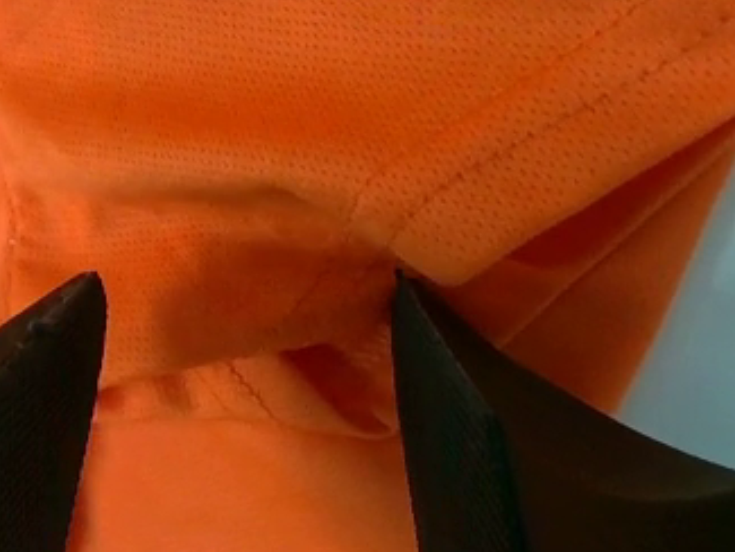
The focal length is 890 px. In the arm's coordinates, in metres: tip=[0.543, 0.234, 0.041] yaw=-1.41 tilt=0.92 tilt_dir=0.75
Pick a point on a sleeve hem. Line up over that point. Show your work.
Sleeve hem: pixel (245, 372)
Spot straight below the gripper: (254, 292)
Error right in the image: about -0.005 m
Error up in the image: about -0.016 m
Image right, in the arm's axes = (cos(yaw), sin(yaw)) = (cos(-1.41), sin(-1.41)) = (0.160, -0.987)
Image up, in the arm's axes = (-sin(yaw), cos(yaw)) = (0.987, 0.160)
Move = error right * image right + error up * image up = -0.005 * (0.160, -0.987) + (-0.016) * (0.987, 0.160) = (-0.017, 0.002) m
Target = tip + move = (0.543, 0.234) + (-0.017, 0.002) = (0.526, 0.236) m
Distance to move = sqrt((-0.017)^2 + 0.002^2) = 0.017 m
Lined up already (within 0.02 m)? 0.017 < 0.02, so yes
